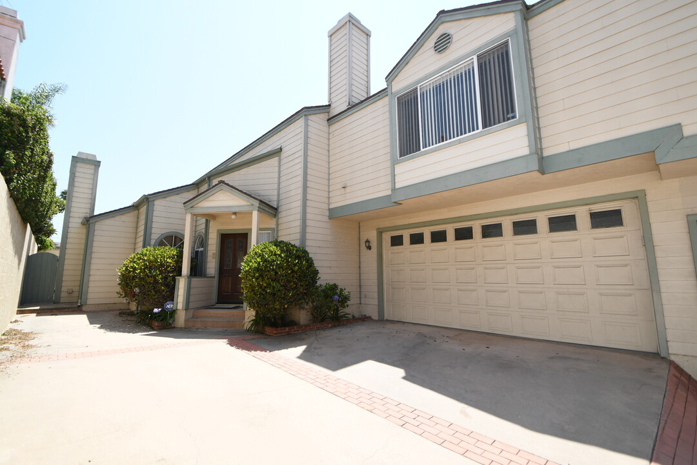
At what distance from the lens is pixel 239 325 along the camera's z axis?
7375mm

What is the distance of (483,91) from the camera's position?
5.23 m

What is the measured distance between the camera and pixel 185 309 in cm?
768

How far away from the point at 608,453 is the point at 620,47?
5.07 metres

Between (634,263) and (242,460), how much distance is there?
5.95m

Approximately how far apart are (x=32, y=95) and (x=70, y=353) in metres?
5.60

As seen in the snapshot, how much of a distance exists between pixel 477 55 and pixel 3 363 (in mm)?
8840

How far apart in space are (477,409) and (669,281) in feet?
12.0

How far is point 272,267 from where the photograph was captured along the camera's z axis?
6.38 metres

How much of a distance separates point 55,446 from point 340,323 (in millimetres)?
5566

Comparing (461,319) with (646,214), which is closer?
(646,214)

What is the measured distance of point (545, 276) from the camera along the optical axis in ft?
18.0

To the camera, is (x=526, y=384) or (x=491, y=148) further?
(x=491, y=148)

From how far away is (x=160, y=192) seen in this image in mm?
10766

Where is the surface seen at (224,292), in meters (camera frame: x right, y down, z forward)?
(-3.78, 1.82, 9.00)

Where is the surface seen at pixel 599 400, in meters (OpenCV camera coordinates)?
(2.67, 1.78, 3.14)

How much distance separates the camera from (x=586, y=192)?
512cm

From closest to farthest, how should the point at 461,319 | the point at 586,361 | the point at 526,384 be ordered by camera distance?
the point at 526,384, the point at 586,361, the point at 461,319

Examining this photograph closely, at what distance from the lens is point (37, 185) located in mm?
6676

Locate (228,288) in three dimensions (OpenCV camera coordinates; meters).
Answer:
(-3.67, 1.70, 9.02)

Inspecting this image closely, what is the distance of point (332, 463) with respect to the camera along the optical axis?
2182 millimetres

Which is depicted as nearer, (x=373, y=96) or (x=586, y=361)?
(x=586, y=361)

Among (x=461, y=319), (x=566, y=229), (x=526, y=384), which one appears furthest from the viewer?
(x=461, y=319)
